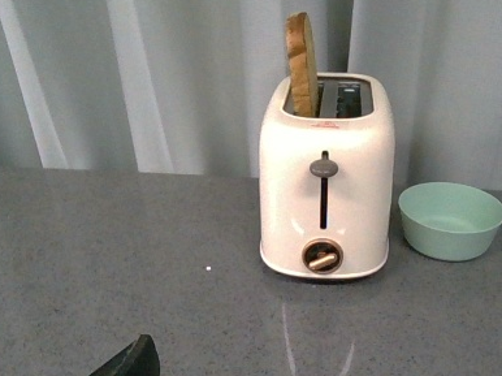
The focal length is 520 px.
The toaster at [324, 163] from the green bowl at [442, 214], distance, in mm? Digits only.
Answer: 261
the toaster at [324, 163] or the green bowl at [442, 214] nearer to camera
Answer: toaster
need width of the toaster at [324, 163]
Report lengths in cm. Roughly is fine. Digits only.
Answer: 12
